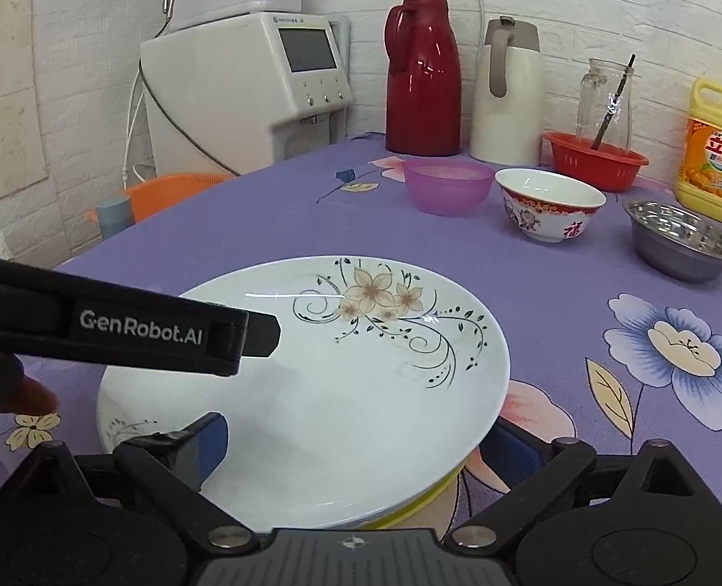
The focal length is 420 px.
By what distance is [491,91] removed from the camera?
22.62 inches

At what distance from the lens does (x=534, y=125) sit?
0.610 metres

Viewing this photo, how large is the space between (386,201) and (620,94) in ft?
1.419

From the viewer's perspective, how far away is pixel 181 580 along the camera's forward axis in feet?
0.137

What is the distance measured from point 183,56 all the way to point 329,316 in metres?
0.805

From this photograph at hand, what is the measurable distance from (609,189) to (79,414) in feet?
2.303

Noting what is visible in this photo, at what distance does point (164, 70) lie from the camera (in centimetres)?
77.4

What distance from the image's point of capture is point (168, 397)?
16.0 centimetres

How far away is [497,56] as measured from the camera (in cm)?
52.9

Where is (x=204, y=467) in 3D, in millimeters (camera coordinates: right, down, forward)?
(-44, 49, 104)

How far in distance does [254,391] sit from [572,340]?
0.644 ft

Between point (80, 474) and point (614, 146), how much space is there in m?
0.730

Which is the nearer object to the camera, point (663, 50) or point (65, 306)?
point (65, 306)

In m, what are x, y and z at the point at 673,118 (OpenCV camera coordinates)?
(0.581, -0.336, 0.569)

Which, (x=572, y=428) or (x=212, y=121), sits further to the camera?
(x=212, y=121)

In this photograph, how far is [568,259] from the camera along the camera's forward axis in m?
0.343

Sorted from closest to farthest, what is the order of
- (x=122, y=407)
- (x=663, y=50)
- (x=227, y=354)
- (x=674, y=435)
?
(x=227, y=354)
(x=122, y=407)
(x=674, y=435)
(x=663, y=50)

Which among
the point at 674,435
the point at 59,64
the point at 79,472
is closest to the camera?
the point at 79,472

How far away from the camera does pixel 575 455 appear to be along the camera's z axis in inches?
3.09

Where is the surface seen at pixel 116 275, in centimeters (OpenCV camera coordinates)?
(-21.3, -1.8, 32.1)

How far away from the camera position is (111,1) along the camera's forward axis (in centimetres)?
70.7

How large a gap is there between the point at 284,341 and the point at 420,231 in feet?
0.713

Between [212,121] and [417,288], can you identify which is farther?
[212,121]
